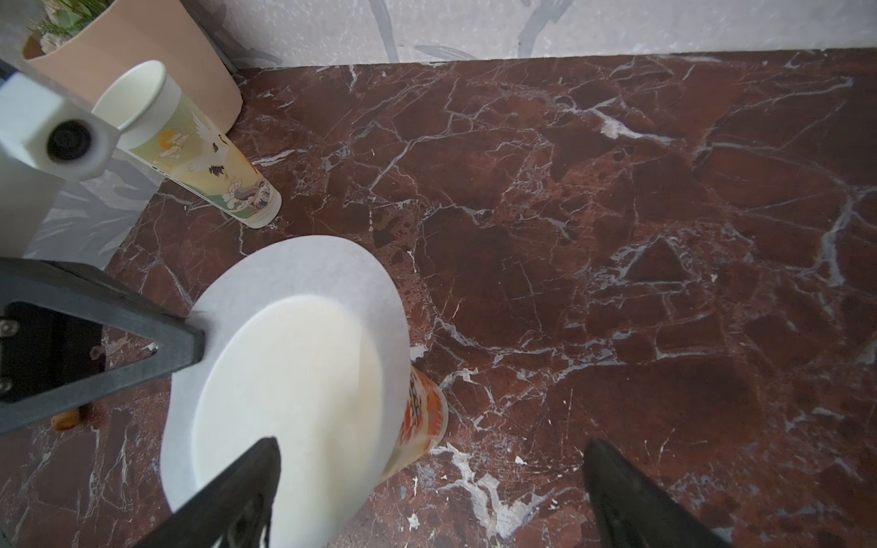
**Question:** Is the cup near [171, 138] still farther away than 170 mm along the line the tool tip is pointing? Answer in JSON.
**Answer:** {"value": true}

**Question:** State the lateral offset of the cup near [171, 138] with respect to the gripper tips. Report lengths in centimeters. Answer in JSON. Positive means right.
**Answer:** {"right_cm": -25}

